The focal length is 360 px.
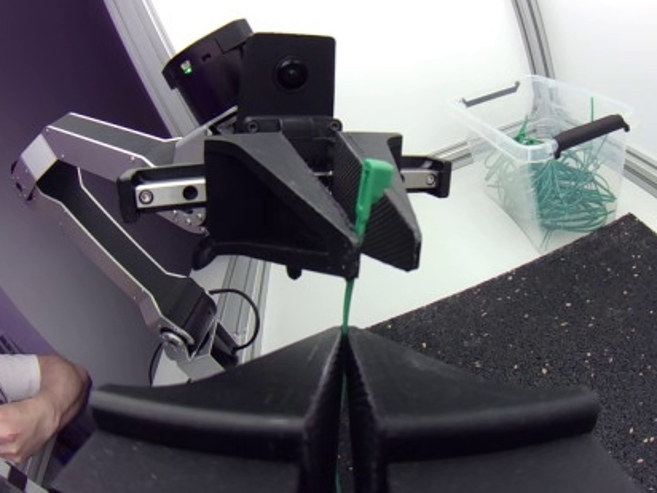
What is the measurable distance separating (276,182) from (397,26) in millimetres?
645

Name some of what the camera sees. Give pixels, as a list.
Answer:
- transparent bin (554, 171)

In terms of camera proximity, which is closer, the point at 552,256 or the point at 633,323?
the point at 633,323

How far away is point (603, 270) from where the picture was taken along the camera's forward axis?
1.150 ft

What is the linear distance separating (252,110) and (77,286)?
1519mm

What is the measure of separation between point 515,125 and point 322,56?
2.284 ft

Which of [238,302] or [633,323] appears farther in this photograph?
[238,302]

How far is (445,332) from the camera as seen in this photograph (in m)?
0.402

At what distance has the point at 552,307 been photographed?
1.161 ft

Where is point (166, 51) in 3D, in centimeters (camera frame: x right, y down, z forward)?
(-31.1, -36.3, 56.5)

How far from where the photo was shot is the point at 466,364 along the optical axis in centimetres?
35.4

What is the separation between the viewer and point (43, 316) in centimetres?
107.1

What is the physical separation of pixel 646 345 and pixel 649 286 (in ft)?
0.281

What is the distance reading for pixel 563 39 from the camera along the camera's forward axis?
514mm

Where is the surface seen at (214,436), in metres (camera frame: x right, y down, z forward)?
(-0.014, 0.023, 0.038)

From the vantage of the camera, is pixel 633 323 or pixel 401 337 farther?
pixel 401 337

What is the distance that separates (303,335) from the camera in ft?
1.690

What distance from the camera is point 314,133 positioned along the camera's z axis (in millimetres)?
164
